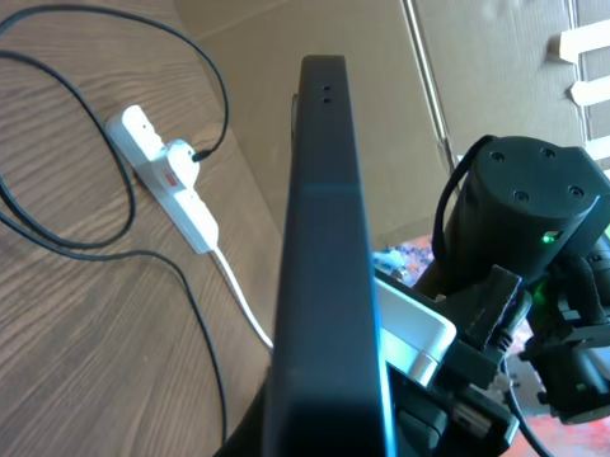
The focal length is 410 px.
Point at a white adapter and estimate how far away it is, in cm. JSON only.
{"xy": [162, 163], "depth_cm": 47.5}
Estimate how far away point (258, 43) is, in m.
0.851
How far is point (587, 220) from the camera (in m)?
0.205
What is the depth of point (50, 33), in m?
0.419
